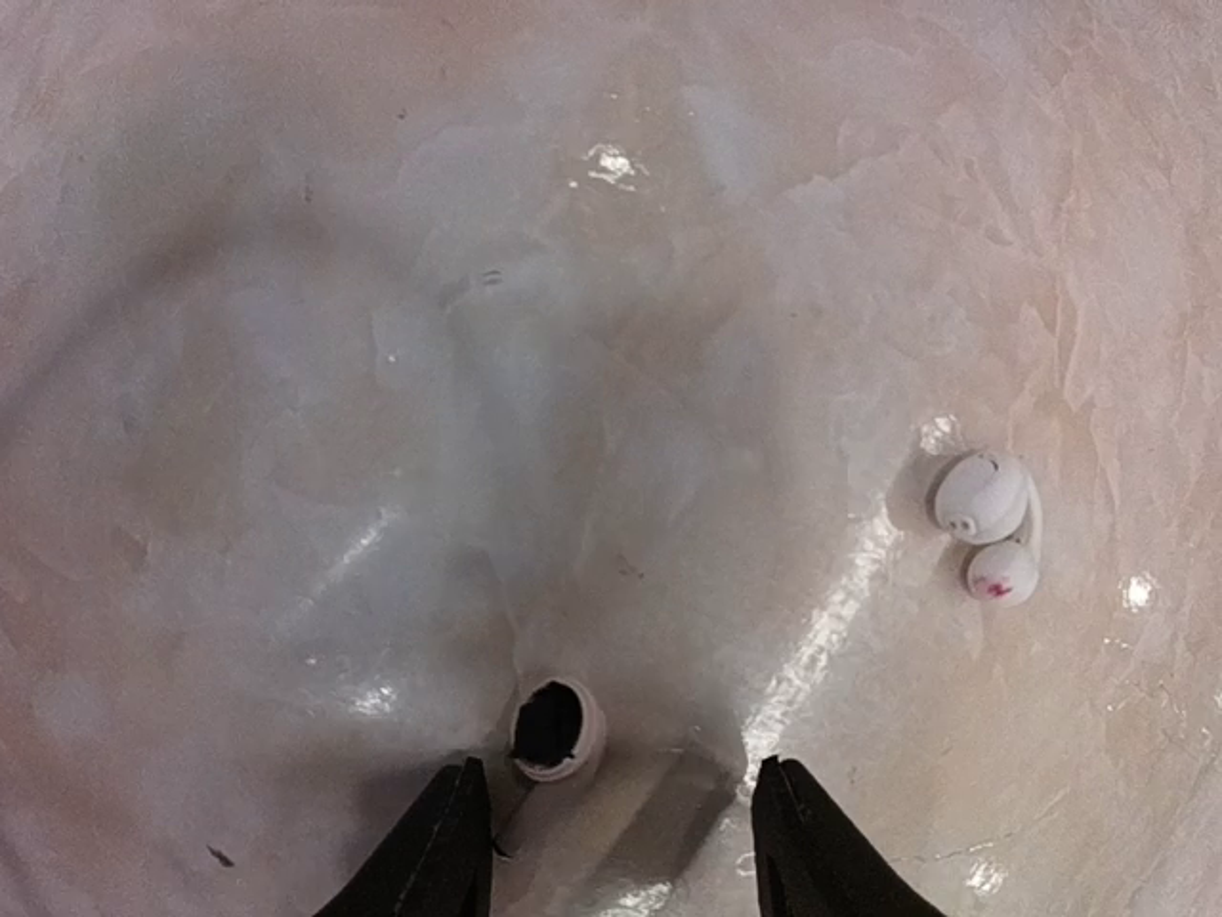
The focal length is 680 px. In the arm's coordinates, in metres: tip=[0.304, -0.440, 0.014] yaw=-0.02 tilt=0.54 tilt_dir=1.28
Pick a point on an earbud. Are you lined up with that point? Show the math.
Earbud: at (986, 501)
Where the gripper would land: (615, 779)
Error right in the image ≈ 0.059 m
Error up in the image ≈ 0.043 m
Image right, in the arm's axes = (cos(yaw), sin(yaw)) = (cos(-0.02), sin(-0.02)) = (1.000, -0.020)
Image up, in the arm's axes = (-sin(yaw), cos(yaw)) = (0.020, 1.000)
Move = error right × image right + error up × image up = 0.059 × (1.000, -0.020) + 0.043 × (0.020, 1.000) = (0.060, 0.042) m
New position = tip + move = (0.304, -0.440) + (0.060, 0.042) = (0.364, -0.398) m
Distance to move = √(0.060² + 0.042²) = 0.073 m
Lined up (within 0.02 m)? 0.073 ≥ 0.02, so no
